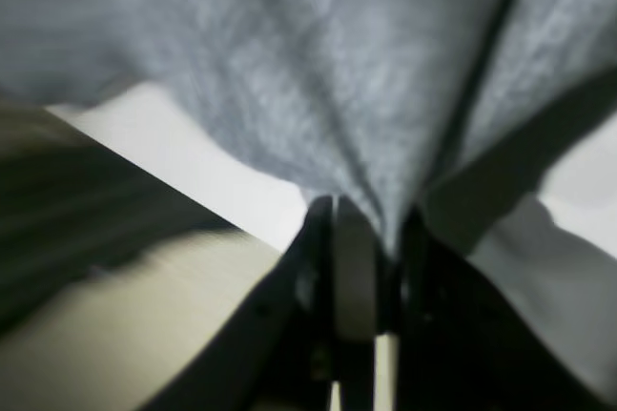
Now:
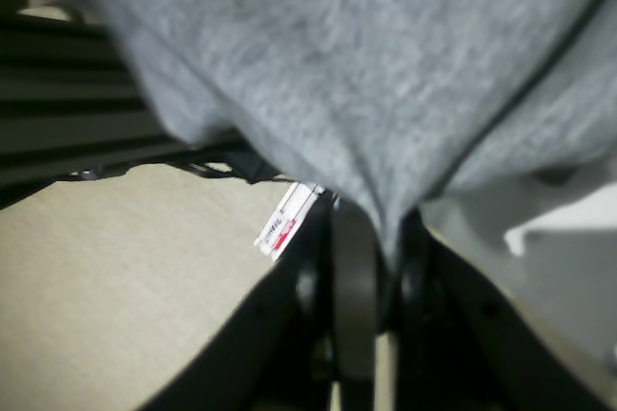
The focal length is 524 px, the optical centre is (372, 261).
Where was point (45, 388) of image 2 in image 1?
out of view
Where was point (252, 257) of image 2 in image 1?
hidden
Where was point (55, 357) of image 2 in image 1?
hidden
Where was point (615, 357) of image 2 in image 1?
out of view
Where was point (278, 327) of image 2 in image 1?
on the gripper
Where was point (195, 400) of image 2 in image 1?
on the gripper
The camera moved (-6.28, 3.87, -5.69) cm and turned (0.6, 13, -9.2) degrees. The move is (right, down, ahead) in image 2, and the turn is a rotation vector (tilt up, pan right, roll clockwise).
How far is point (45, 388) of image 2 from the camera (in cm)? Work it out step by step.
Match in image 1: out of view, so can't triangulate
Depth by eye ≈ 142.3 cm
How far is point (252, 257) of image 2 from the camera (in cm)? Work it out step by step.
Match in image 1: hidden, so can't triangulate
Depth by eye ≈ 113.9 cm
